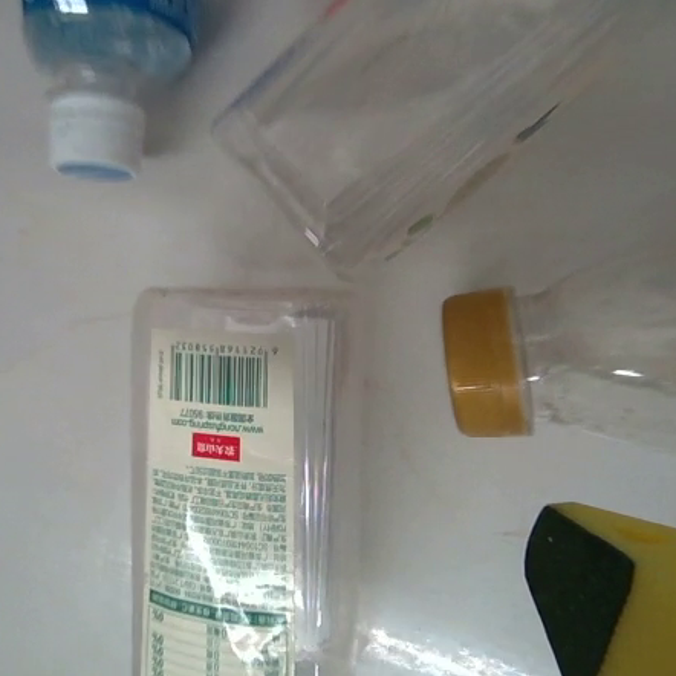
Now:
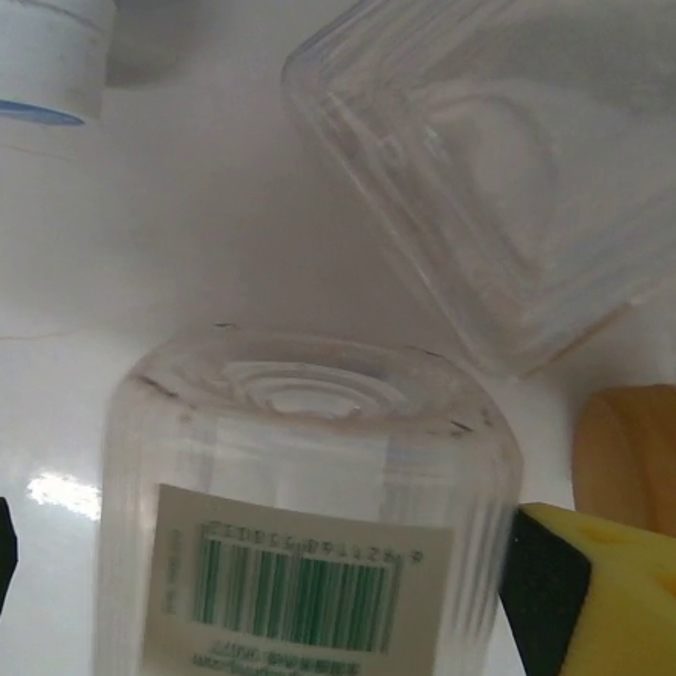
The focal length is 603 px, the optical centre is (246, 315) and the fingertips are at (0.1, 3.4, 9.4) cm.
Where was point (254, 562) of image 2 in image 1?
[196, 361]
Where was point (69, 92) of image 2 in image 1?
[120, 158]
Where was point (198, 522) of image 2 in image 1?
[170, 344]
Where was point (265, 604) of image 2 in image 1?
[203, 384]
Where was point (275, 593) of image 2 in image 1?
[208, 377]
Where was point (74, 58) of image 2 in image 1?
[122, 141]
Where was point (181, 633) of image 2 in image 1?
[166, 408]
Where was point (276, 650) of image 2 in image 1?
[211, 410]
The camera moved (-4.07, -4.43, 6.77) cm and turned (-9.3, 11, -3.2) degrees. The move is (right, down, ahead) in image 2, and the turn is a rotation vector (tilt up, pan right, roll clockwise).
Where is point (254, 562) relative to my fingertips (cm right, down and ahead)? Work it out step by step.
Same point in image 1: (196, 361)
Lens distortion: small
Corrected for the turn = (196, 361) rotated by (9.3, -11, 3.2) degrees = (76, 256)
Parallax in y = 256 - 562 = -306 px
Pixels from centre = 256 - 315 = -59 px
Depth = (focal length * move down - pixels from centre * move ahead) / parallax = (603 * (-4.43) - (-59) * 6.77) / (-306) = (-2671.29 - (-399.43)) / (-306) = -2271.86 / (-306) = 7.4 cm
Right of the camera = (x - centre x) * depth / focal length = (254 - 246) * 7.4 / 603 = 0.1 cm
Down from the camera = (y - centre y) * depth / focal length = (562 - 315) * 7.4 / 603 = 3.0 cm
From the fingertips = (right, down, depth) - fingertips = (0.1, 3.0, 7.4) - (0.1, 3.4, 9.4) = (0.0, -0.4, -2.0) cm
If I closed now, would that point be between the fingertips? maybe
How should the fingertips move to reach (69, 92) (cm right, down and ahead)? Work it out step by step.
Same point in image 1: (120, 158)
Lens distortion: small
Corrected for the turn = (120, 158) rotated by (9.3, -11, 3.2) degrees = (-7, 22)
Parallax in x = -7 - 69 = -76 px
Pixels from centre = -7 - 246 = -253 px
Depth = (focal length * move right - pixels from centre * move ahead) / parallax = (603 * (-4.07) - (-253) * 6.77) / (-76) = (-2454.21 - (-1712.81)) / (-76) = -741.4 / (-76) = 9.8 cm
Right of the camera = (x - centre x) * depth / focal length = (69 - 246) * 9.8 / 603 = -2.9 cm
Down from the camera = (y - centre y) * depth / focal length = (92 - 315) * 9.8 / 603 = -3.6 cm
From the fingertips = (right, down, depth) - fingertips = (-2.9, -3.6, 9.8) - (0.1, 3.4, 9.4) = (-3.0, -7.0, 0.4) cm
If I closed now, would that point be between the fingertips? no
